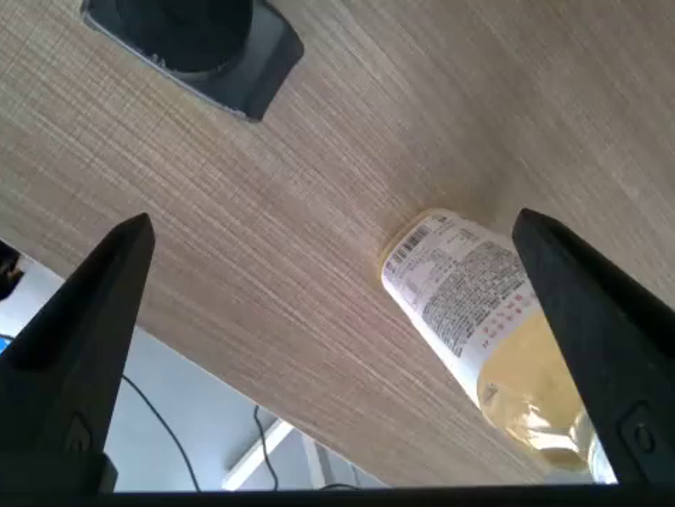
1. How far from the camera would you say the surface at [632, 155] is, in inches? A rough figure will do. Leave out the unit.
12
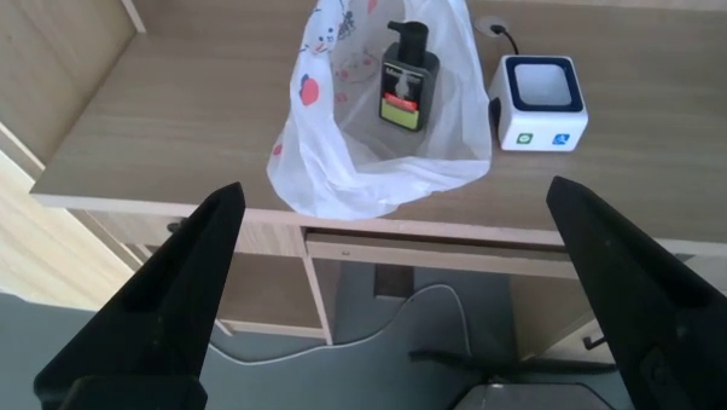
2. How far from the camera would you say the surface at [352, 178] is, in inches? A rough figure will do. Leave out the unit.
15
